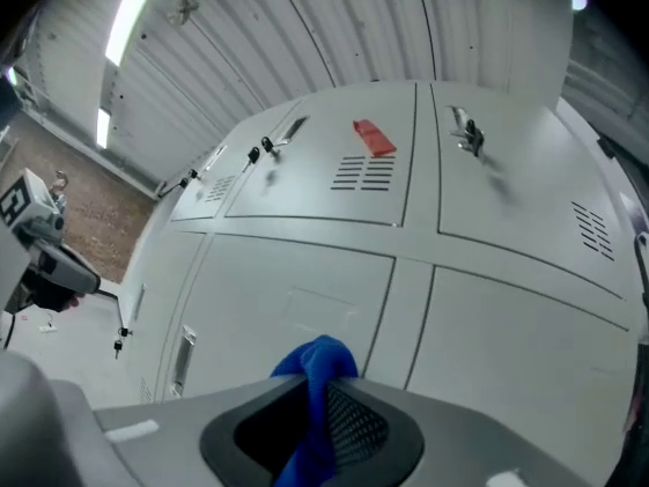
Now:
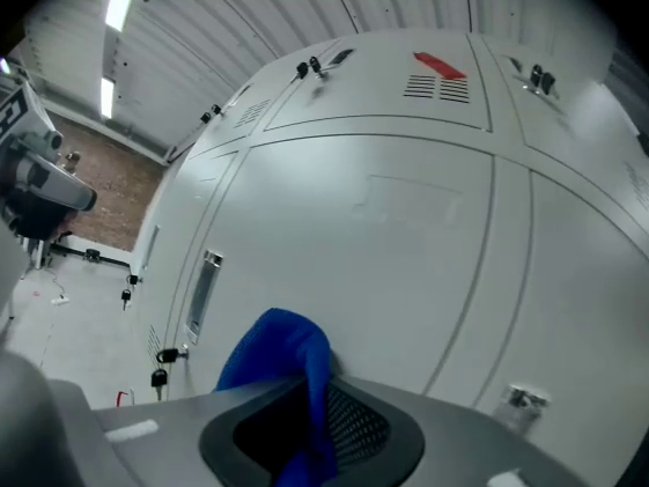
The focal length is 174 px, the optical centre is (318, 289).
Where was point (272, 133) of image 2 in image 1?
[230, 222]
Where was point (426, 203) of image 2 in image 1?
[327, 315]
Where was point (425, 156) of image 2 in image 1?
[333, 267]
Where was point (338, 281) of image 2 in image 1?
[268, 371]
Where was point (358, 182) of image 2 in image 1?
[282, 292]
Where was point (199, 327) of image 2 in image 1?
[182, 388]
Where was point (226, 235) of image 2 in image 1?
[197, 317]
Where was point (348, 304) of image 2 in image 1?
hidden
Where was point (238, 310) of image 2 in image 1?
[208, 381]
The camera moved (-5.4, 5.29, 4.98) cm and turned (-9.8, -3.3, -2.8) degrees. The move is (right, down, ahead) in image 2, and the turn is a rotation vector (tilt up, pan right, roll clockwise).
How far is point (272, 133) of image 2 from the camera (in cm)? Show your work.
Same point in image 1: (230, 222)
Lens distortion: too large to triangulate
Depth ≈ 17.5 cm
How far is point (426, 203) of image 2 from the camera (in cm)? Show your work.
Same point in image 1: (327, 315)
Lens distortion: too large to triangulate
Depth ≈ 9.6 cm
